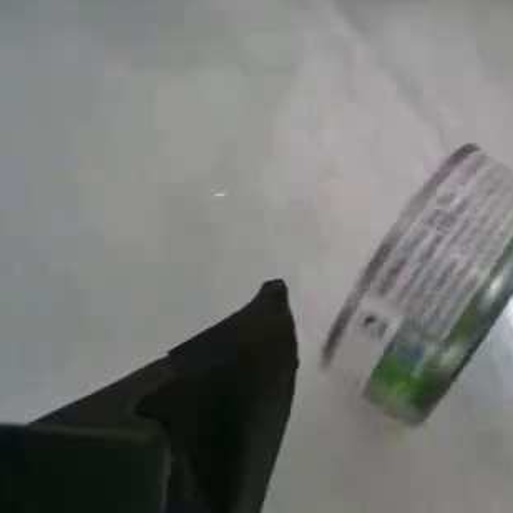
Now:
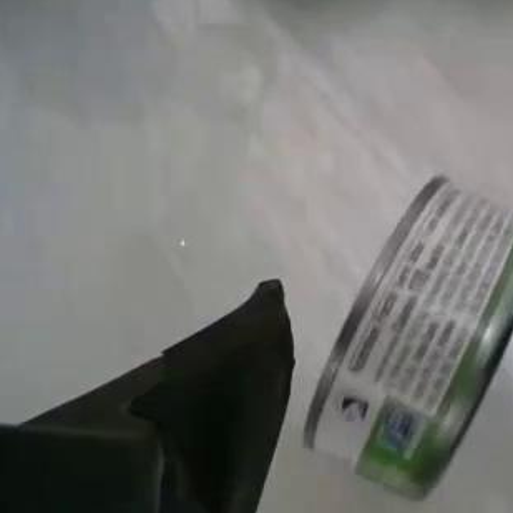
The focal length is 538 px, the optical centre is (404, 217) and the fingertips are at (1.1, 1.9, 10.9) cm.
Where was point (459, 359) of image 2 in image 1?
[466, 302]
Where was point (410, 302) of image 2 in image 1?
[436, 240]
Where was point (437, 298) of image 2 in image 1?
[459, 240]
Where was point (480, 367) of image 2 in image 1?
[484, 313]
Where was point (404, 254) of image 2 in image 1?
[437, 200]
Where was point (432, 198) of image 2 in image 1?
[463, 160]
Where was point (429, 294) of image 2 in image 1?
[453, 236]
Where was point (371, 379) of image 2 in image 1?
[393, 302]
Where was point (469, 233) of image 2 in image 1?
[494, 191]
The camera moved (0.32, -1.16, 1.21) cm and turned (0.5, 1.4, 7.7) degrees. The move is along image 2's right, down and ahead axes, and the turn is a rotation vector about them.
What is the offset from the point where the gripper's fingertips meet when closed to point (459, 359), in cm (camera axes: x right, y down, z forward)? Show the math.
Match in image 1: (466, 302)
Lens distortion: small
Without the rotation = (466, 302) rotated by (-0.5, -1.4, -7.7) degrees = (464, 298)
Shift in y = 298 − 359 = -61 px
Pixels from centre = 298 − 217 = 81 px
Depth = (focal length × move down − pixels from centre × move ahead) ÷ shift = (538 × (-1.16) − 81 × 1.21) ÷ (-61) = (-624.08 − 98.01) ÷ (-61) = -722.09 ÷ (-61) = 11.8 cm
Right of the camera = (x − centre x) × depth ÷ focal length = (459 − 404) × 11.8 ÷ 538 = 1.2 cm
Down from the camera = (y − centre y) × depth ÷ focal length = (359 − 217) × 11.8 ÷ 538 = 3.1 cm
From the fingertips = (right, down, depth) − fingertips = (1.2, 3.1, 11.8) − (1.1, 1.9, 10.9) = (0.1, 1.2, 0.9) cm
Between the fingers? maybe
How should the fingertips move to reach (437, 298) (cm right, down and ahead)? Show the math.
Match in image 1: (459, 240)
Lens distortion: small
Without the rotation = (459, 240) rotated by (-0.5, -1.4, -7.7) degrees = (449, 238)
Shift in y = 238 − 298 = -60 px
Pixels from centre = 238 − 217 = 21 px
Depth = (focal length × move down − pixels from centre × move ahead) ÷ shift = (538 × (-1.16) − 21 × 1.21) ÷ (-60) = (-624.08 − 25.41) ÷ (-60) = -649.49 ÷ (-60) = 10.8 cm
Right of the camera = (x − centre x) × depth ÷ focal length = (437 − 404) × 10.8 ÷ 538 = 0.7 cm
Down from the camera = (y − centre y) × depth ÷ focal length = (298 − 217) × 10.8 ÷ 538 = 1.6 cm
From the fingertips = (right, down, depth) − fingertips = (0.7, 1.6, 10.8) − (1.1, 1.9, 10.9) = (-0.4, -0.3, -0.1) cm
Between the fingers? yes
